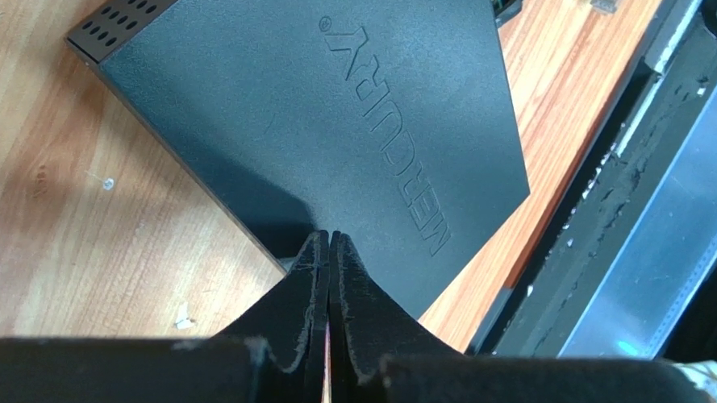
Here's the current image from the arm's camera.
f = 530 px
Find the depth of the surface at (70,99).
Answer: about 4.5 inches
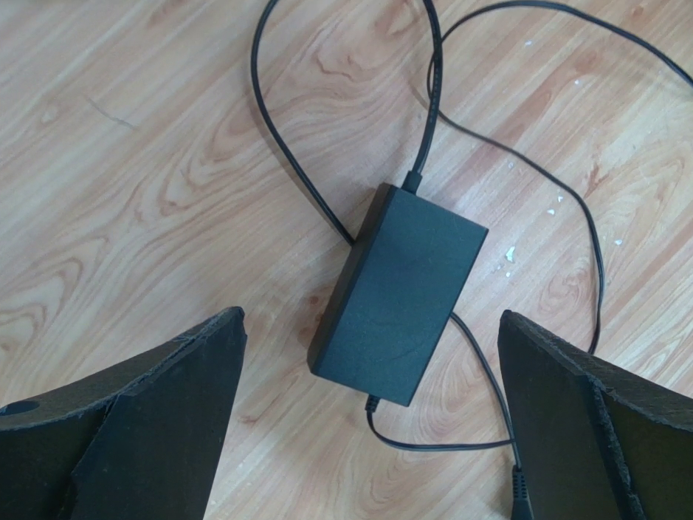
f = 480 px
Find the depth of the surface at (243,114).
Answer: about 10.3 inches
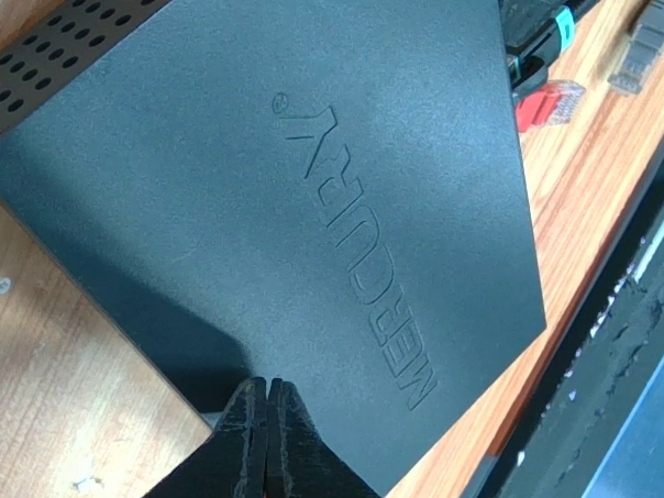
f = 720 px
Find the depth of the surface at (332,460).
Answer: about 3.9 inches
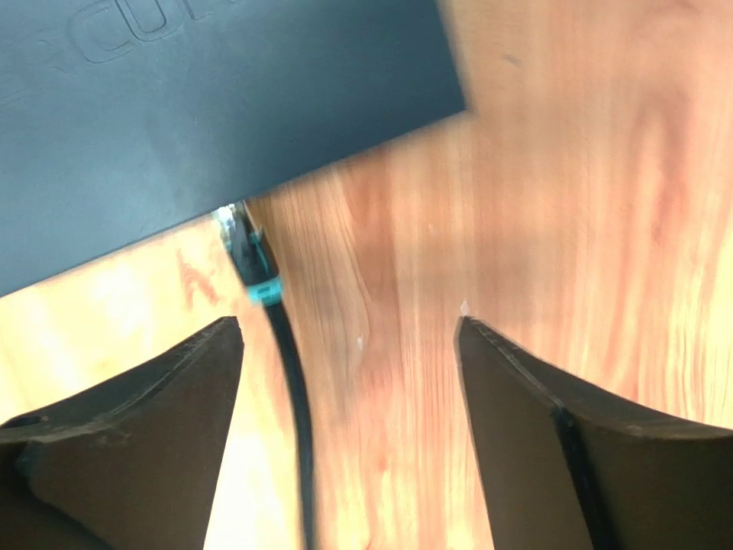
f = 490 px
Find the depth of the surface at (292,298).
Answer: about 7.0 inches
